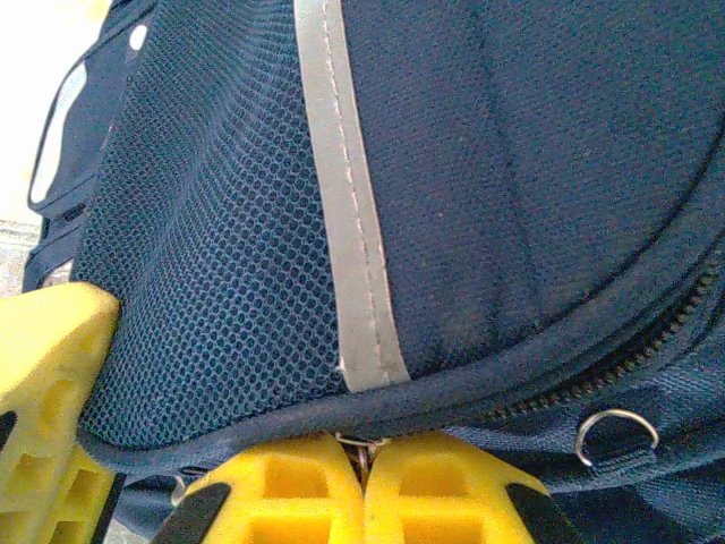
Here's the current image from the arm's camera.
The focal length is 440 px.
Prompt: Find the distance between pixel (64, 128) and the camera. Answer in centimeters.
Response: 28.4cm

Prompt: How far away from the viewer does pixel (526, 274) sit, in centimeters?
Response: 7.2cm

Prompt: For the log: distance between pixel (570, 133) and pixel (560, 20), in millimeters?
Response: 21mm

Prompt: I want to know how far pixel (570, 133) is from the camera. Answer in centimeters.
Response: 7.4cm

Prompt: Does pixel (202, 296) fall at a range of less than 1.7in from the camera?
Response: Nope

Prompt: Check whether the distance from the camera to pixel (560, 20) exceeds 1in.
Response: Yep

